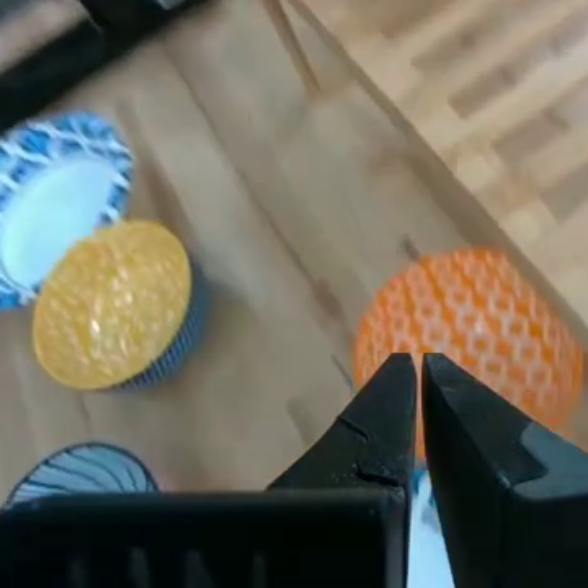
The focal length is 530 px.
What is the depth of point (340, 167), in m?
0.42
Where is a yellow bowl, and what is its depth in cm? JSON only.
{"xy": [115, 291], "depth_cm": 39.0}
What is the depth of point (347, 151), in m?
0.42
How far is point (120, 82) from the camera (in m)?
0.53
